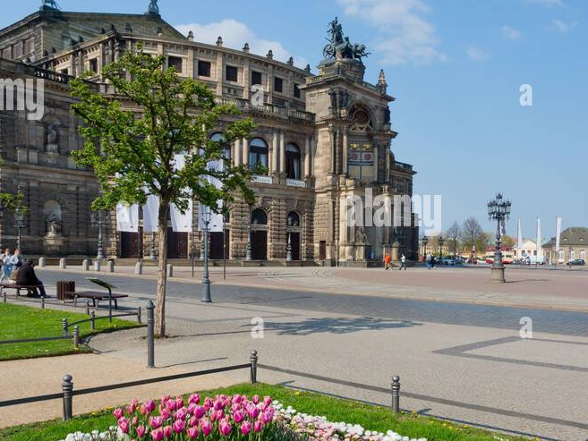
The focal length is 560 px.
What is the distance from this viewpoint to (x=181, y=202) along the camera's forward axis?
14.7 meters

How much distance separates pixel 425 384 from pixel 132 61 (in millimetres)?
9667

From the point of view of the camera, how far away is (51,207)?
57.9 metres

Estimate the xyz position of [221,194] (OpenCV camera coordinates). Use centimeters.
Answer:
(-160, -57, 1367)

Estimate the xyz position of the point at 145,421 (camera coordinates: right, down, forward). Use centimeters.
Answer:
(-135, 190, 545)

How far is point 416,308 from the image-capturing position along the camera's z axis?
20.6 meters

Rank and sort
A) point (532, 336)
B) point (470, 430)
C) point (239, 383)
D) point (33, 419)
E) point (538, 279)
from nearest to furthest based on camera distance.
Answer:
point (470, 430), point (33, 419), point (239, 383), point (532, 336), point (538, 279)

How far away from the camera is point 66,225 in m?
58.2

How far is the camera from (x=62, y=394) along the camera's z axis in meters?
6.82

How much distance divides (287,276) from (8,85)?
32539mm

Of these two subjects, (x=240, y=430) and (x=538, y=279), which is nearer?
(x=240, y=430)

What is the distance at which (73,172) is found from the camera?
58.9 m

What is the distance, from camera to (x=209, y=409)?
17.2ft

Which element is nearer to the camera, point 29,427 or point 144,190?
point 29,427

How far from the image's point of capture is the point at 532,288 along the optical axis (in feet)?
100

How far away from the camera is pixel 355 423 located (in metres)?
6.53

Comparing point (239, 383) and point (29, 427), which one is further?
point (239, 383)

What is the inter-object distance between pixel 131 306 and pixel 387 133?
55346mm

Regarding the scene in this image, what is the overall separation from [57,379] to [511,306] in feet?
55.0

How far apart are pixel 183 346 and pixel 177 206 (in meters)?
3.64

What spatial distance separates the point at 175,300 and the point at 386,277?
21.7m

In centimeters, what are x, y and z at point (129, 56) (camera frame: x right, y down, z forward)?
(-359, -366, 1377)

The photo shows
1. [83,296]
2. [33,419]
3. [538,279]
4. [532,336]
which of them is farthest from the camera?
[538,279]
